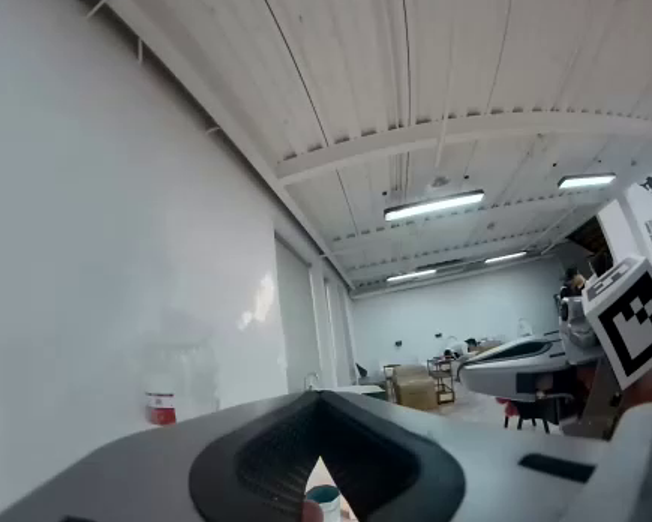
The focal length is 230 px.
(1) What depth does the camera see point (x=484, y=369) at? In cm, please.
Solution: 16.1
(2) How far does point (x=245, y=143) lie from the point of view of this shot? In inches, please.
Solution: 58.7
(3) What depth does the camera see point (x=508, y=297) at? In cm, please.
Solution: 439.6
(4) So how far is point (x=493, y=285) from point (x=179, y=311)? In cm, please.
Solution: 581.4
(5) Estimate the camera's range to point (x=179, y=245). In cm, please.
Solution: 93.9
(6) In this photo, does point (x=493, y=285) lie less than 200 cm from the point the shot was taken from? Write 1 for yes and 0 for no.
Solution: 0
